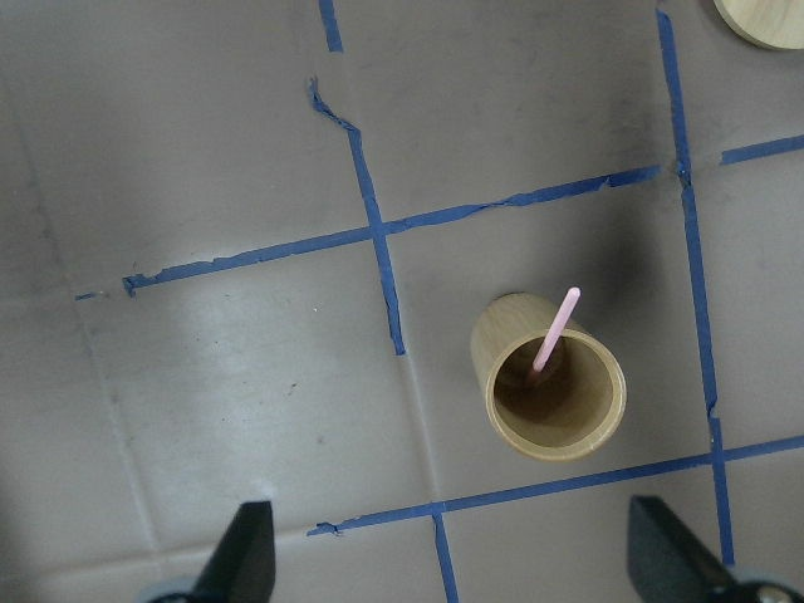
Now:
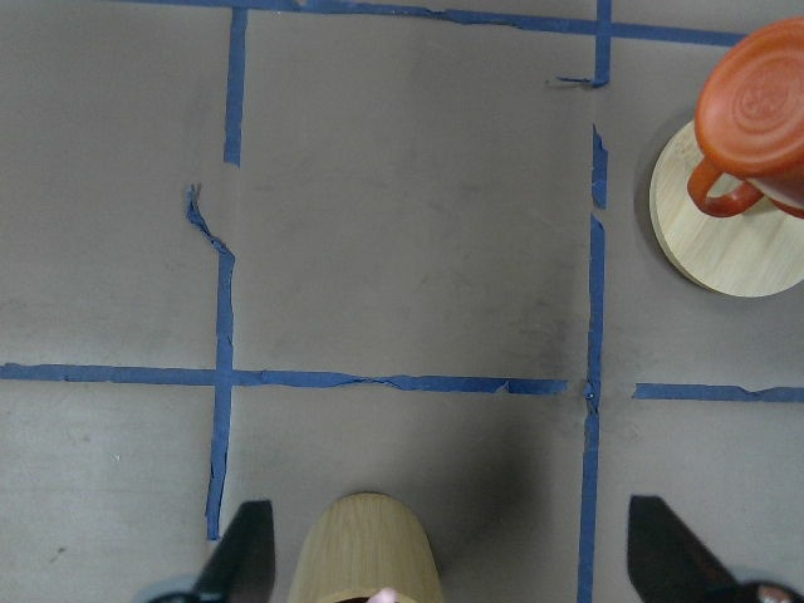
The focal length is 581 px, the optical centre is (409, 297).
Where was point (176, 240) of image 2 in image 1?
[310, 129]
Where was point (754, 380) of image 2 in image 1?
out of view
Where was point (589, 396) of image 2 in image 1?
[681, 172]
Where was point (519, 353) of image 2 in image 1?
[613, 151]
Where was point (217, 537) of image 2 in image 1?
[404, 351]
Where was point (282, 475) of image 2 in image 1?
[440, 295]
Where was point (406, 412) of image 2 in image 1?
[528, 223]
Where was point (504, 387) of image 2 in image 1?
[606, 183]
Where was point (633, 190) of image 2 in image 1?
out of view
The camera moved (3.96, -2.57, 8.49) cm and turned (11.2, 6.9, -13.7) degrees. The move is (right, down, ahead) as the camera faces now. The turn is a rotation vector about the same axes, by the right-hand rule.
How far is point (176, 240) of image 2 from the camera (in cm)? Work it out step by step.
In image 1: (310, 129)
Lens distortion: small
Without the rotation = (310, 129) rotated by (-11.2, -6.9, 13.7) degrees = (271, 217)
Parallax in x = 271 - 176 = 95 px
Pixels from centre = 271 - 409 = -138 px
Depth = (focal length * move right - pixels from centre * move ahead) / parallax = (581 * 3.96 - (-138) * 8.49) / 95 = (2300.76 - (-1171.62)) / 95 = 3472.38 / 95 = 36.6 cm
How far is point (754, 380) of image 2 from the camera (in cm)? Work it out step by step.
In image 1: out of view, so can't triangulate
Depth ~ 38.8 cm
